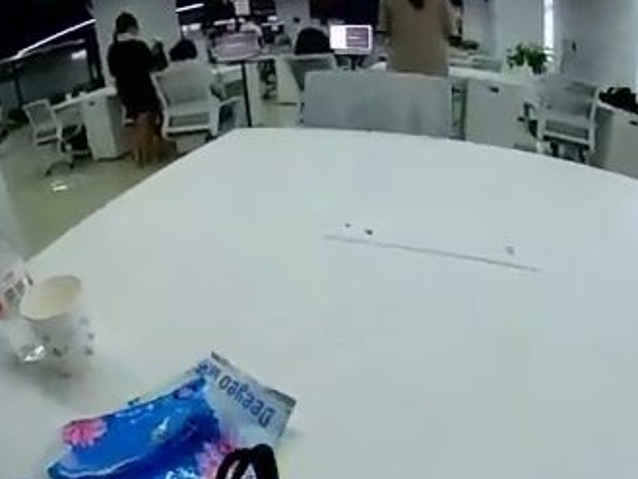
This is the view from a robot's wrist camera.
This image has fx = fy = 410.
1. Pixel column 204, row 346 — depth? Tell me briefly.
14.5 inches.
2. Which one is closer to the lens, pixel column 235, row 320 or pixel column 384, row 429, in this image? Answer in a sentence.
Pixel column 384, row 429 is closer to the camera.
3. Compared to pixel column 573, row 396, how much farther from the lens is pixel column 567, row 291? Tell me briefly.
5.5 inches behind.
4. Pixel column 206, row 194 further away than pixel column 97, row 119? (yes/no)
no
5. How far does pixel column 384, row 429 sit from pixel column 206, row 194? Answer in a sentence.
It comes to 21.6 inches.
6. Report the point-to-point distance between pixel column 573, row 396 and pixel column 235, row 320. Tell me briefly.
Close to 13.2 inches.
